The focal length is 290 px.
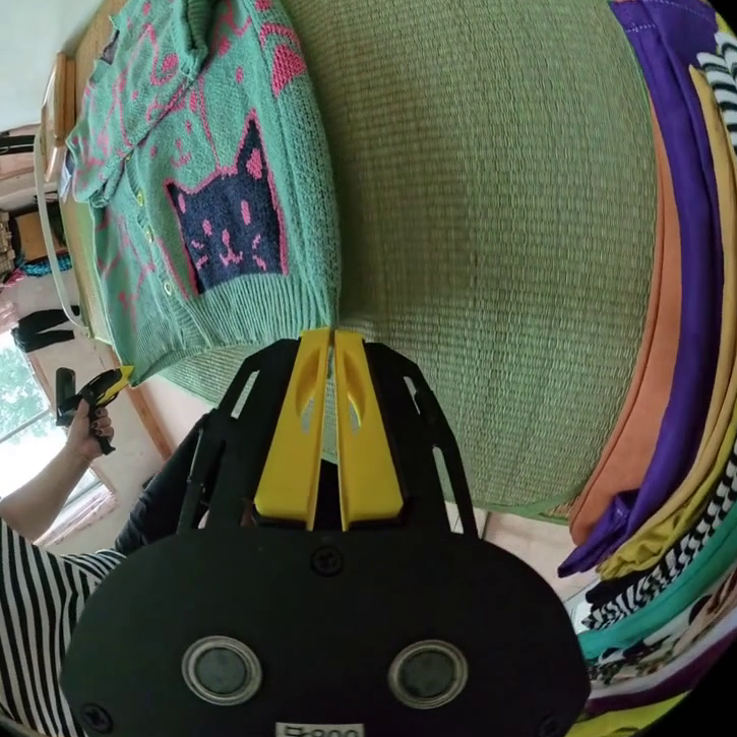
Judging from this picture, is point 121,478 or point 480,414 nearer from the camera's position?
point 480,414

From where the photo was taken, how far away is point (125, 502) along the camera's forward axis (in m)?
2.879

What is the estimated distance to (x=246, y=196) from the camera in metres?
0.191

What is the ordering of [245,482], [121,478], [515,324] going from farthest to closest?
1. [121,478]
2. [515,324]
3. [245,482]

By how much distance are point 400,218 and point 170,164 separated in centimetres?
27.3

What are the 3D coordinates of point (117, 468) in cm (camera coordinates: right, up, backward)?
(-327.5, -143.7, -273.8)

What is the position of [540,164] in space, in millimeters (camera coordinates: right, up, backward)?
(96, 104, -112)

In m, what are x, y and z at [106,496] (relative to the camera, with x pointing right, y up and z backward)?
(-3.519, -1.903, -2.646)

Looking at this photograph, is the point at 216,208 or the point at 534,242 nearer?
the point at 534,242

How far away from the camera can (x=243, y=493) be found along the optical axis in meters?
0.061

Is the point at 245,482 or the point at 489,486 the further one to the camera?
the point at 489,486

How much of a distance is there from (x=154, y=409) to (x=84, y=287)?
2.892 meters

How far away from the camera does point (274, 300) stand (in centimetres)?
23.1

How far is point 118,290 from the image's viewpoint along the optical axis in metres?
0.392

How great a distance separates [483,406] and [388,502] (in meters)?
0.153

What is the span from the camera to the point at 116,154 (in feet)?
0.697

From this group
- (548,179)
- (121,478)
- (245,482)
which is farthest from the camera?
(121,478)

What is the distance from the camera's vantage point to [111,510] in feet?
8.768

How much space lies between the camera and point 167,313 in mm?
336

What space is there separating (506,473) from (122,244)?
2.025 ft

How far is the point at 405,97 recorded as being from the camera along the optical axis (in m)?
0.118

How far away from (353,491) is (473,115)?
0.182m

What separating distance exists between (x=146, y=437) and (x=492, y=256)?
435.7cm
